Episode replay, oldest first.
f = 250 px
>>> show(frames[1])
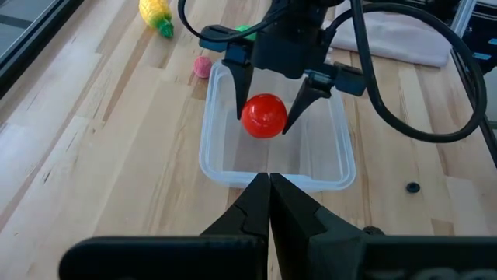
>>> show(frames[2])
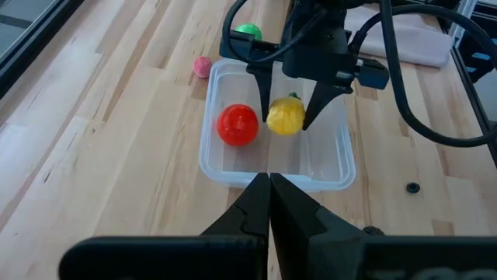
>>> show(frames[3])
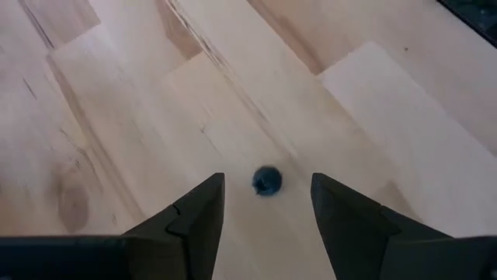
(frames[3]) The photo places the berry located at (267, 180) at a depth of 12.8 centimetres.
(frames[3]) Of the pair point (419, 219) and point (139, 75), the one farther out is point (139, 75).
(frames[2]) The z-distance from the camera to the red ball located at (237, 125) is 32.7 centimetres.
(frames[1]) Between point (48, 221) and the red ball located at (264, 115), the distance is 26.8 centimetres.
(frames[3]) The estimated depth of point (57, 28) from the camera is 17.6 centimetres.
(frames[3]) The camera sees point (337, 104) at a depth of 14.7 centimetres.
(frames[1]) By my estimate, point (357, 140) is 38.6 centimetres from the camera.
